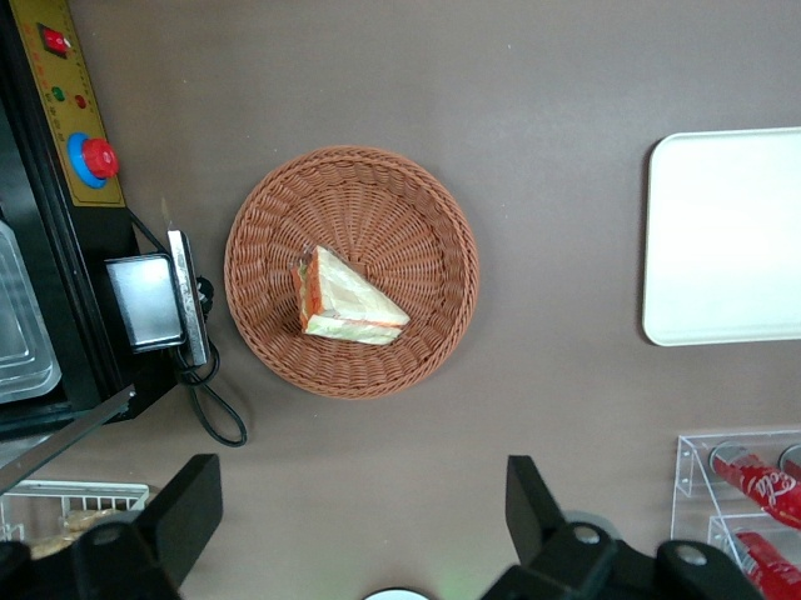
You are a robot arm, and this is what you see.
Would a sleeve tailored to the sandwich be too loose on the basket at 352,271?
No

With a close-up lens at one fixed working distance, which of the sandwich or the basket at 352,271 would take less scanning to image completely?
The sandwich

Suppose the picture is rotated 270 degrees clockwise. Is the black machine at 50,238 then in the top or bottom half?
Bottom

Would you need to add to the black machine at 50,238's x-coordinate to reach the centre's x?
Yes

